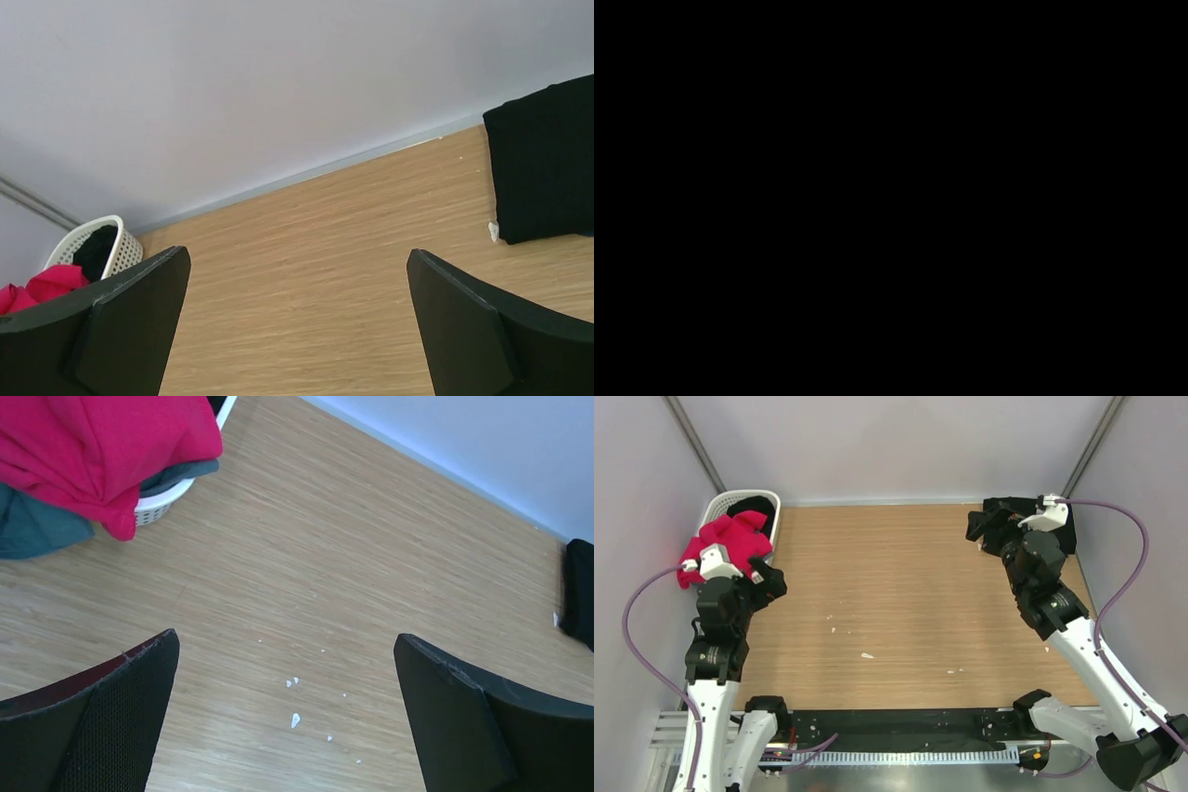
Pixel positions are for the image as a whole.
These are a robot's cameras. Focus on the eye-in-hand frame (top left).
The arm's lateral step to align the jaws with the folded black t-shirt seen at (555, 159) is 0.30 metres right.
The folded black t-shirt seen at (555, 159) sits 0.45 metres from the camera.
